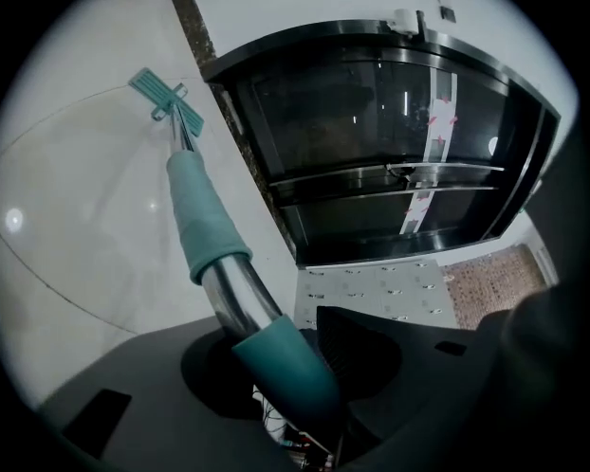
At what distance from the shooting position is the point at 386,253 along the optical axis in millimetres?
1458

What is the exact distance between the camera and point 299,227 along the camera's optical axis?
4.740ft

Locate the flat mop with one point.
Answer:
(210, 229)

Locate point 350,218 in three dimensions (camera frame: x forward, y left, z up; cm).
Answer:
(130.2, -52.6, 16.6)

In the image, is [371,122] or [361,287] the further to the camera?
[361,287]

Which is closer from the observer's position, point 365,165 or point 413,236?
point 365,165

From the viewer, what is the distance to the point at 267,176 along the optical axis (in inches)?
39.95

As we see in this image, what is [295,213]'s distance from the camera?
1299 mm

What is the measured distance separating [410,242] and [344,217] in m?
0.953

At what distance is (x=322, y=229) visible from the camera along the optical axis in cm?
144.4

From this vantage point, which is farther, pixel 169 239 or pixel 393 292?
pixel 393 292

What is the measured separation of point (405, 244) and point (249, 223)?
1700mm

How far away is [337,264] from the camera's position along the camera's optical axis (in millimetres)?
1579

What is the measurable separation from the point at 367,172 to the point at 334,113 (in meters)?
0.462

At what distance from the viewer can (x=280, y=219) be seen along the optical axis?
1265 millimetres

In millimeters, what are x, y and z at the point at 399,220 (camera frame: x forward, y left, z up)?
(1262, -1062, 156)

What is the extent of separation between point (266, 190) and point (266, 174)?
122 millimetres

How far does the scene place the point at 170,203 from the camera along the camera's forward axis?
34.1cm
